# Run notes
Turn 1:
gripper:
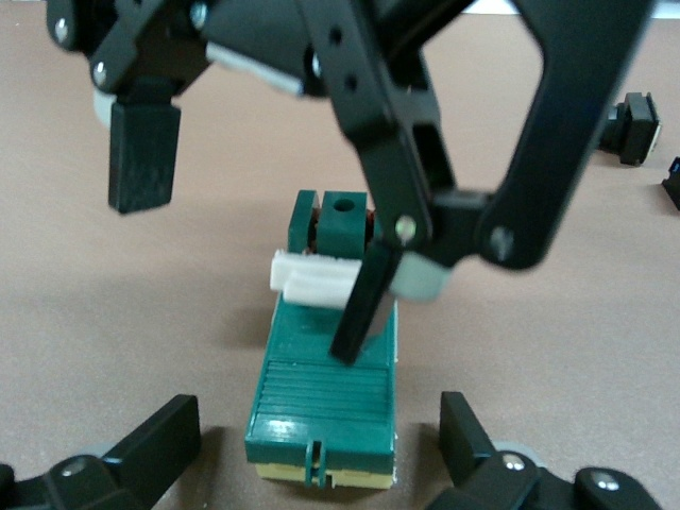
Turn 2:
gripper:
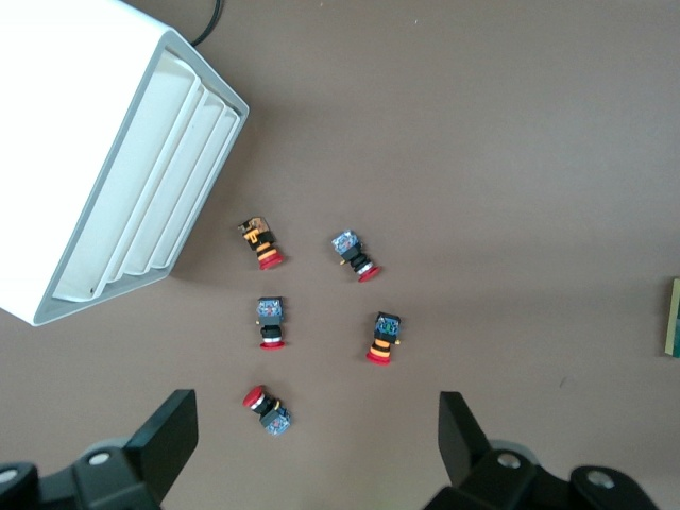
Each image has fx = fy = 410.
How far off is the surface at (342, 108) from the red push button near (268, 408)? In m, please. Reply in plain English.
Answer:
From the red push button near (268, 408) to the surface at (342, 108) it is 0.472 m.
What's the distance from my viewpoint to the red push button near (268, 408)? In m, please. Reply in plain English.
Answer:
The red push button near (268, 408) lies at roughly 0.644 m from the camera.
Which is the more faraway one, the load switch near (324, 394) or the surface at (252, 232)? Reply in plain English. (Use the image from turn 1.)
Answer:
In terms of distance to the camera, between the load switch near (324, 394) and the surface at (252, 232) the larger belongs to the surface at (252, 232).
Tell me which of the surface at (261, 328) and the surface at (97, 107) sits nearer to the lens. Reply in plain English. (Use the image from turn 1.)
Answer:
From the camera's viewpoint, the closer of the surface at (261, 328) and the surface at (97, 107) is the surface at (97, 107).
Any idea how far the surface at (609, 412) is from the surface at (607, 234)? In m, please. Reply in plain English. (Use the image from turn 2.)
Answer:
From the surface at (609, 412) to the surface at (607, 234) it is 0.292 m.
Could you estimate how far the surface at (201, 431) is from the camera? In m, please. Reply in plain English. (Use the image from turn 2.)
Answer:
The distance from the camera to the surface at (201, 431) is 0.668 m.
